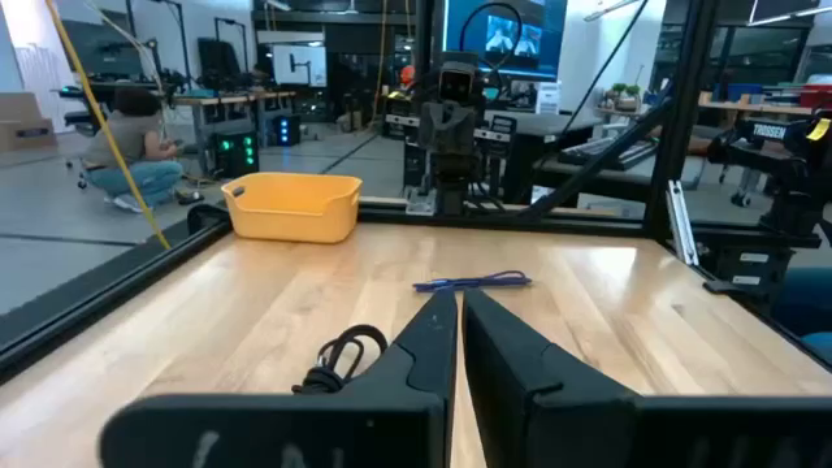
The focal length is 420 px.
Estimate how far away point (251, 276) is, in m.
0.541
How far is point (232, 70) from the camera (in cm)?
514.0
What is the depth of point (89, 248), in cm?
266.9
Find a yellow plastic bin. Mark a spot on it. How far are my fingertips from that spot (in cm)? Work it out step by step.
Where the fingertips would meet: pixel (458, 311), depth ~ 11.0 cm
Yellow plastic bin: pixel (284, 216), depth ~ 63.4 cm
Ahead = object depth - fingertip depth = 63.4 - 11.0 = 52.4 cm
Right of the fingertips ~ -21.4 cm
Down from the fingertips ~ -5.1 cm
Distance = sqrt(ahead**2 + right**2 + down**2) = sqrt(52.4**2 + (-21.4)**2 + (-5.1)**2) = 56.8 cm
